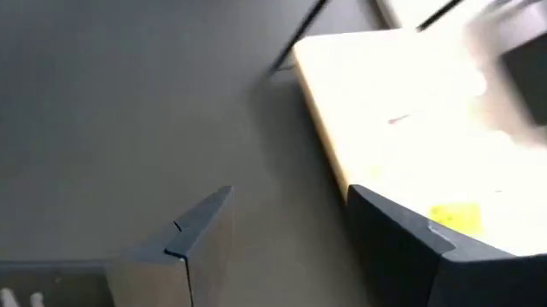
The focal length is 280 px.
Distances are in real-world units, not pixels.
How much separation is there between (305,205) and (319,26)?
23.9cm

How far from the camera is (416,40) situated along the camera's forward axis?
374 millimetres

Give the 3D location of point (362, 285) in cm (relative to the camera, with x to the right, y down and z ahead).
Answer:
(9.5, 14.1, 29.9)

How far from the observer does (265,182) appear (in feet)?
0.95

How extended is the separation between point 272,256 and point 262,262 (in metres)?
0.01

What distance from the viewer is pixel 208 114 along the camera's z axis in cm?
28.5

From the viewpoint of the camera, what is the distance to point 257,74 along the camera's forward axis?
1.047 ft

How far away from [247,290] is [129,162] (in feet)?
0.51

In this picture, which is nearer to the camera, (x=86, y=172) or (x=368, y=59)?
(x=86, y=172)

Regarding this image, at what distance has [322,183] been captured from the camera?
314 millimetres

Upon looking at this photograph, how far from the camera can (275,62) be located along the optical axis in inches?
13.09

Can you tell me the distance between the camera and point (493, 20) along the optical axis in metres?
2.23

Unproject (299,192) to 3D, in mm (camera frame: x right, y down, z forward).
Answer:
(28, 42, 300)

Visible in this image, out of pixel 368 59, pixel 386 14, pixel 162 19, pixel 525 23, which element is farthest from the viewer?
pixel 525 23

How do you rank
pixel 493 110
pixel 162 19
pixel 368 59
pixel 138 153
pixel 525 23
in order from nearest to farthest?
1. pixel 138 153
2. pixel 162 19
3. pixel 368 59
4. pixel 493 110
5. pixel 525 23

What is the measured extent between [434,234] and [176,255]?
0.06 meters

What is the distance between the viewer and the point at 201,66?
295 mm

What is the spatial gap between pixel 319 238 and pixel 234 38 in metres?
0.24

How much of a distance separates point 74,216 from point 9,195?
4.6cm

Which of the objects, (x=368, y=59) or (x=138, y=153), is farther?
(x=368, y=59)

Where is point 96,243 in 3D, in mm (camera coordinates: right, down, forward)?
(-140, 71, 221)

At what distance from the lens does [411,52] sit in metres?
0.36

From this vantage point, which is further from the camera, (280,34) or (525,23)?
(525,23)
